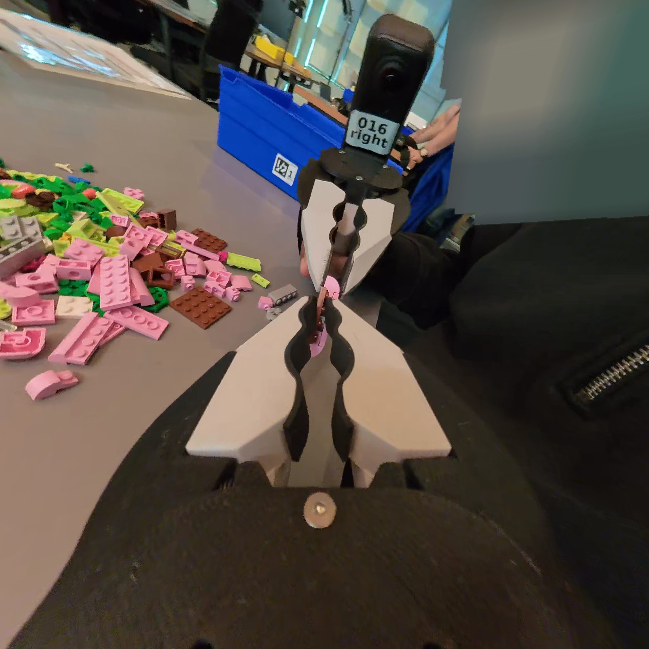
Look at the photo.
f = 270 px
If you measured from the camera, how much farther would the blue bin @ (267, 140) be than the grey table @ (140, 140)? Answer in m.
It's 0.067 meters farther away.
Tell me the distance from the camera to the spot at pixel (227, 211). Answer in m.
About 0.330 meters.
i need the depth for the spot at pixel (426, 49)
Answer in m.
The depth is 0.170 meters.
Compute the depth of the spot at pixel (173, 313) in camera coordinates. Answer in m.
Maybe 0.197 meters.
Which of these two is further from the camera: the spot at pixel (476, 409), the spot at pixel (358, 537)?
The spot at pixel (476, 409) is deeper.
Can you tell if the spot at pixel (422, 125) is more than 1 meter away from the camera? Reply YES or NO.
YES.
